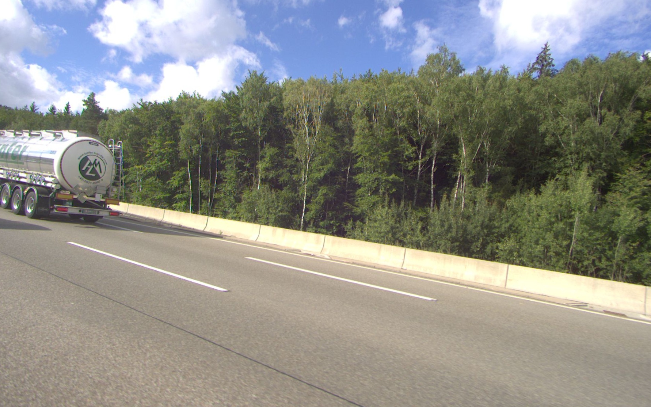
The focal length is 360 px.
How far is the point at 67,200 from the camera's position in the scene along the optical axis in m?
12.8

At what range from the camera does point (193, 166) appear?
5223cm

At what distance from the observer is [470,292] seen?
10.4 m

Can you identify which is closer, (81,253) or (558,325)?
(558,325)

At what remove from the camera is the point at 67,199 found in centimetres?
1279

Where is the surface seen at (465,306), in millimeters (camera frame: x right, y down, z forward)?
(3141, 2236, 8025)

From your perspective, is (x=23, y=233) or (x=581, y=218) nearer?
(x=23, y=233)

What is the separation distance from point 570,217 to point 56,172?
101 ft

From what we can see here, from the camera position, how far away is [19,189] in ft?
50.0

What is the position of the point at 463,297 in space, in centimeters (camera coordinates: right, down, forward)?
(359, 236, 927)

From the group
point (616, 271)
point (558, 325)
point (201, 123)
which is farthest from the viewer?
point (201, 123)

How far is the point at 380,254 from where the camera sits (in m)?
14.1

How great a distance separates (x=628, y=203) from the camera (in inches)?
961

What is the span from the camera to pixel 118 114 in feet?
196

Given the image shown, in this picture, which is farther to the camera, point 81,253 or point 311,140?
point 311,140

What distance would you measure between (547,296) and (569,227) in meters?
18.0

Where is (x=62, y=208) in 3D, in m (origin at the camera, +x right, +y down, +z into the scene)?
(-10.29, 0.18, 14.05)

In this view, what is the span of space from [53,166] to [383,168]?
24.3 metres

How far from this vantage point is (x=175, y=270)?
7.72 meters

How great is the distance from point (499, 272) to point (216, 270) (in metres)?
9.18

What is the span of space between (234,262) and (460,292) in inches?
254

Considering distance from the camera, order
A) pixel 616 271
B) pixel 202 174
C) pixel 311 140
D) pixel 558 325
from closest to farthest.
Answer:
pixel 558 325 < pixel 616 271 < pixel 311 140 < pixel 202 174

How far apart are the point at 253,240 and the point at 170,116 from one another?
44420mm
